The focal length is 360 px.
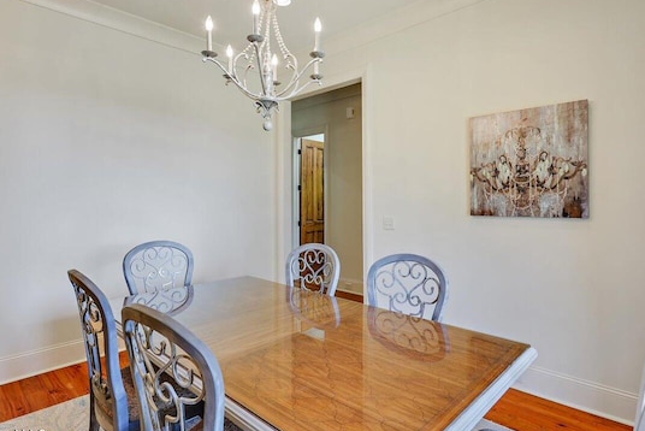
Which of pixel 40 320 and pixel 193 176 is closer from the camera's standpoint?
pixel 40 320

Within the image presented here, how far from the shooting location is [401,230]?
297 centimetres

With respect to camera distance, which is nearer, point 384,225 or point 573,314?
point 573,314

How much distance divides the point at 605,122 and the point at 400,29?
1.64 metres

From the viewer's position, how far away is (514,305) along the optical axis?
7.87 ft

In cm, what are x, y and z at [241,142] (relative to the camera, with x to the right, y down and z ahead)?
(-85, -77, 378)

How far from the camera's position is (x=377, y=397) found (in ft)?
3.30

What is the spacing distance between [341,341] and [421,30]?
8.08 ft

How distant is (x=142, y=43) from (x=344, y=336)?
9.85 feet

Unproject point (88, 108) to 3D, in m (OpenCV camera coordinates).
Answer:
(-1.82, -0.83, 2.82)

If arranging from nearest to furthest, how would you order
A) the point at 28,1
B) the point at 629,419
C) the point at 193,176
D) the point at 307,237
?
the point at 629,419, the point at 28,1, the point at 193,176, the point at 307,237

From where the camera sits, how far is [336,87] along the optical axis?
348cm

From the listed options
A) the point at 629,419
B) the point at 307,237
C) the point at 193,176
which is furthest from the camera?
the point at 307,237

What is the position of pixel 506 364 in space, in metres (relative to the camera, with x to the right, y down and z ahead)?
(0.60, 0.48, 1.19)

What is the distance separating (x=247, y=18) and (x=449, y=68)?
66.1 inches

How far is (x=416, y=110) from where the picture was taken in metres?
2.83

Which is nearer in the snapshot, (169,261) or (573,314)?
(573,314)

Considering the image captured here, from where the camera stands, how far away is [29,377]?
2.62 meters

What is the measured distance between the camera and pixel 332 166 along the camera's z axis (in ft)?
16.5

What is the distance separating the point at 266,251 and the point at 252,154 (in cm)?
106

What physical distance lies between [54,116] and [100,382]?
215 centimetres

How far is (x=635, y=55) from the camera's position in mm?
1913

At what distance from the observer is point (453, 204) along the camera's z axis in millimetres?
2654
